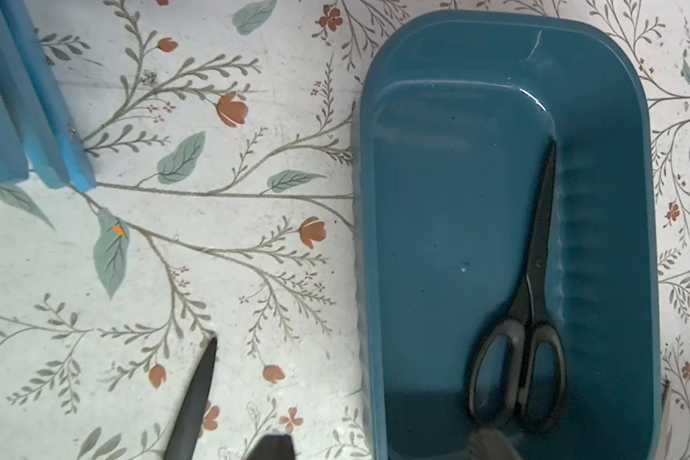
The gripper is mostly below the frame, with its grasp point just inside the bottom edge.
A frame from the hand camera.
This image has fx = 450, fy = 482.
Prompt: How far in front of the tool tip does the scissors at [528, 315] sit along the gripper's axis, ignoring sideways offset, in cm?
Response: approx. 16.5 centimeters

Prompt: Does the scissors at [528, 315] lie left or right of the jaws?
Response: right

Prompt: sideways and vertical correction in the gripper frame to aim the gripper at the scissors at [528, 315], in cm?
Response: 8.5 centimeters right / 10.4 centimeters down

